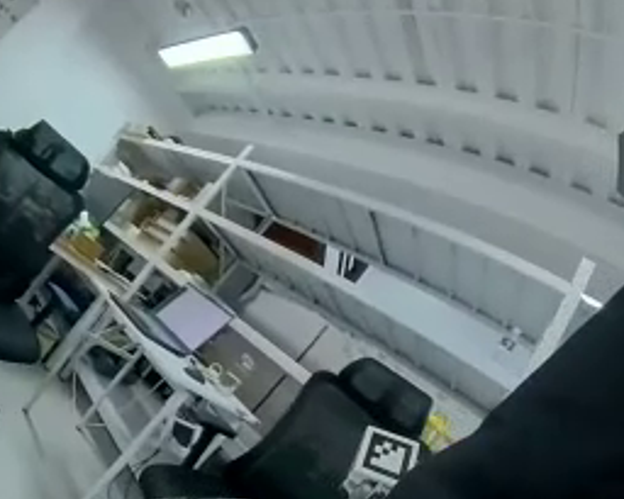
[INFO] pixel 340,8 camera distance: 2.348 metres
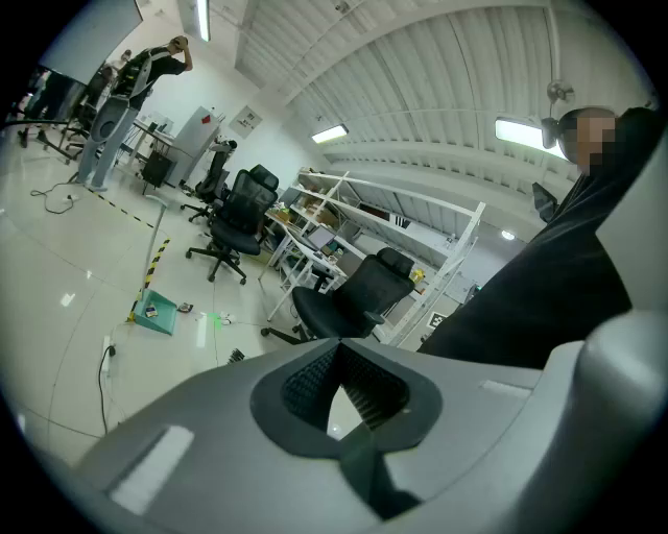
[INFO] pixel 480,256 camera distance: 2.057 metres
